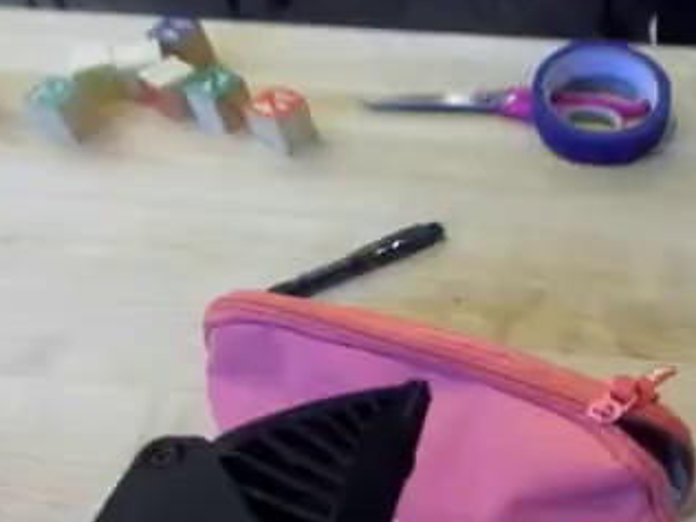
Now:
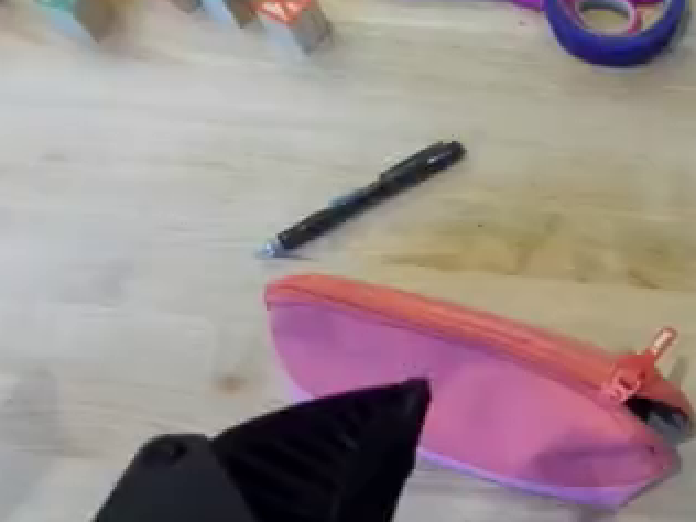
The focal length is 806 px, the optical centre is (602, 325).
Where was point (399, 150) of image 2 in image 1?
[376, 233]
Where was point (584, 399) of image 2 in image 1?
[569, 424]
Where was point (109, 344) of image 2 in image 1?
[20, 417]
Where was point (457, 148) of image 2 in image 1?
[436, 229]
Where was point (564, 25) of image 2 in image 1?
[549, 121]
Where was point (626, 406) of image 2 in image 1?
[619, 427]
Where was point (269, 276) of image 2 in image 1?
hidden
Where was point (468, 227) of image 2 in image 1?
[444, 303]
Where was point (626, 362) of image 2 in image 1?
[618, 383]
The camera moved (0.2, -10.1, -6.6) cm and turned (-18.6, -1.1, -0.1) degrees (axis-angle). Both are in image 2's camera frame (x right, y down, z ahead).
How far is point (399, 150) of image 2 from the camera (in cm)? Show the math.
Match in image 1: (376, 233)
Lens distortion: small
Without the rotation = (376, 233) rotated by (18.6, 1.1, 0.1) degrees = (372, -52)
Parallax in y = -52 - 150 = -202 px
Pixels from centre = -52 - 325 = -377 px
Depth = (focal length · move down - pixels from centre · move ahead) / parallax = (806 · (-10.1) - (-377) · (-6.6)) / (-202) = (-8140.6 - 2488.2) / (-202) = -10628.8 / (-202) = 52.6 cm
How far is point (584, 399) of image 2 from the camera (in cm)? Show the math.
Match in image 1: (569, 424)
Lens distortion: small
Without the rotation = (569, 424) rotated by (18.6, 1.1, 0.1) degrees = (584, 160)
Parallax in y = 160 - 399 = -239 px
Pixels from centre = 160 - 325 = -165 px
Depth = (focal length · move down - pixels from centre · move ahead) / parallax = (806 · (-10.1) - (-165) · (-6.6)) / (-239) = (-8140.6 - 1089) / (-239) = -9229.6 / (-239) = 38.6 cm
